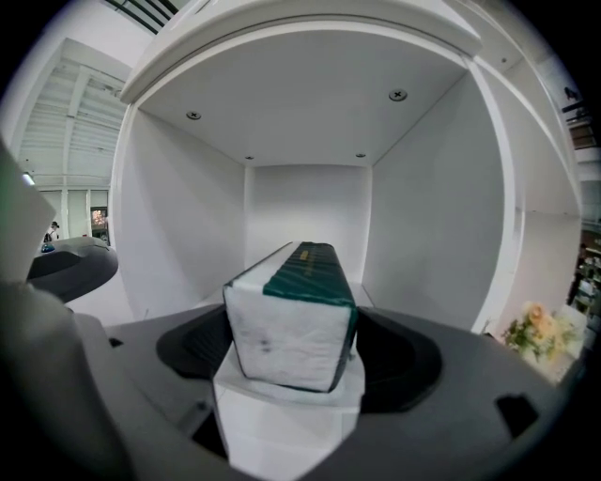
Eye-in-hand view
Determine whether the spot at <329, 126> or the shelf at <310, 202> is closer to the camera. spot at <329, 126>
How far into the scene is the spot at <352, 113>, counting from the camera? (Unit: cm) 10.2
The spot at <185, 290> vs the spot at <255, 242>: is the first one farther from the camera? no
